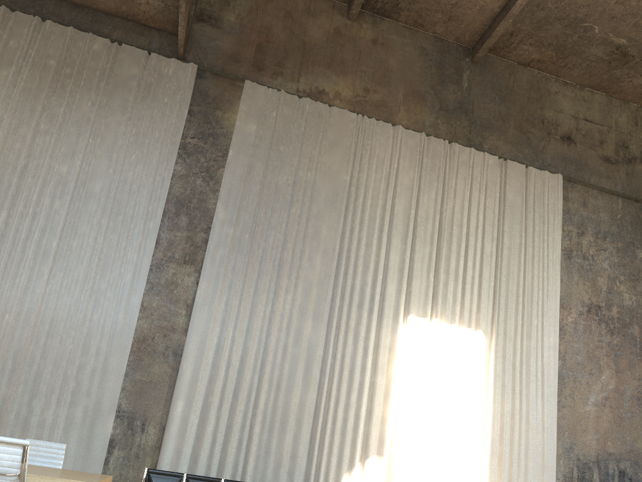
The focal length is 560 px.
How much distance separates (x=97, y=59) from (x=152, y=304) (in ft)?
16.2

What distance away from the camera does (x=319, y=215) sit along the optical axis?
37.5 feet

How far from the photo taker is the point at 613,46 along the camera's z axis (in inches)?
539

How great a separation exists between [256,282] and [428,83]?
654 cm

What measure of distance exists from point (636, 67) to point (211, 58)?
10.1 metres

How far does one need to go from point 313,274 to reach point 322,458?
138 inches

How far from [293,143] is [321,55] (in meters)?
2.49

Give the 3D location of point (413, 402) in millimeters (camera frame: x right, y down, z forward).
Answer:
(1818, 3132, 10536)

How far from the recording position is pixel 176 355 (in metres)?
9.84

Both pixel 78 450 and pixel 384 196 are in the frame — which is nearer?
pixel 78 450

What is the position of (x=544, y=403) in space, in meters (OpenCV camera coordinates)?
(4.67, 3.36, 11.27)

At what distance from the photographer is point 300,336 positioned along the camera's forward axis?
10.4 meters

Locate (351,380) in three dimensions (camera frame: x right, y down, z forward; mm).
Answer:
(580, 2640, 10348)

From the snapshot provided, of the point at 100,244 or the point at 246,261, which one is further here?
the point at 246,261

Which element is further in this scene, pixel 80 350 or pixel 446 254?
pixel 446 254

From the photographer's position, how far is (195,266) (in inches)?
415

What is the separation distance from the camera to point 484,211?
12.6 metres

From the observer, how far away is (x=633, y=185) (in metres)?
14.3

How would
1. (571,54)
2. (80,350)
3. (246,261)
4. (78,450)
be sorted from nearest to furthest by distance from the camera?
(78,450), (80,350), (246,261), (571,54)

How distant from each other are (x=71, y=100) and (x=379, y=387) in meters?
7.97

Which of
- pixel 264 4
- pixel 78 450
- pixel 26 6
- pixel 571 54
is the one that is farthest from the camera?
pixel 571 54

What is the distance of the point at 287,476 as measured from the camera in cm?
944

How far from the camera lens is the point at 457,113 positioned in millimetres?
13538
